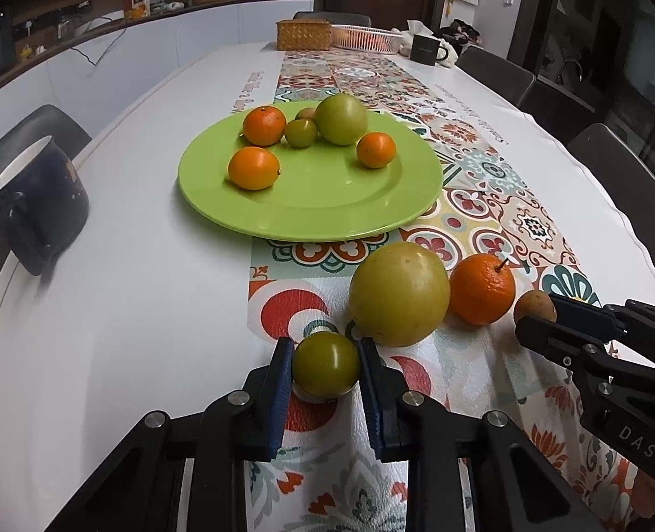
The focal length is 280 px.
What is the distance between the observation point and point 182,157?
0.668 feet

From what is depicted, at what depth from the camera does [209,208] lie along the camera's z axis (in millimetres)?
167

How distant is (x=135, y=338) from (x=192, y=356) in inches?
1.60

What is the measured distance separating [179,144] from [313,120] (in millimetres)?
155

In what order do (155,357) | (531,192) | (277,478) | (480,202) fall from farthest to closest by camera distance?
1. (531,192)
2. (480,202)
3. (155,357)
4. (277,478)

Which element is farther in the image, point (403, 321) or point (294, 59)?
point (294, 59)

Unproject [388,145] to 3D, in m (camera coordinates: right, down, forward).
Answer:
(0.050, -0.099, 0.212)

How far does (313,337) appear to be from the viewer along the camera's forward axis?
109 millimetres

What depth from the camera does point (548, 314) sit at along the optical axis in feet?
0.40

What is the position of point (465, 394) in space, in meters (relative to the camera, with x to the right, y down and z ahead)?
(0.073, 0.067, 0.125)

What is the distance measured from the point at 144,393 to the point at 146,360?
0.062ft

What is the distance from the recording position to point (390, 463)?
0.10m

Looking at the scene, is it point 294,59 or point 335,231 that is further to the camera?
point 294,59

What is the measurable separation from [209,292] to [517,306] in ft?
0.60

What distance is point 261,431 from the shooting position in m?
0.07

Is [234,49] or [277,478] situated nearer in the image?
[277,478]

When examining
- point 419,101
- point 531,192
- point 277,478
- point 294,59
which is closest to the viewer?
point 277,478

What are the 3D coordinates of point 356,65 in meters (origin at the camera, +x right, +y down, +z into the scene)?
(0.068, -0.464, 0.532)

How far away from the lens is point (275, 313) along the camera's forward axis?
149 mm

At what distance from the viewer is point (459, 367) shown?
0.14 meters

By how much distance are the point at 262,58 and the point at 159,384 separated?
0.74 m

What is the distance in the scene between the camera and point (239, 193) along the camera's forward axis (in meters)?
0.19

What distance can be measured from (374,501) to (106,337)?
17.1 centimetres
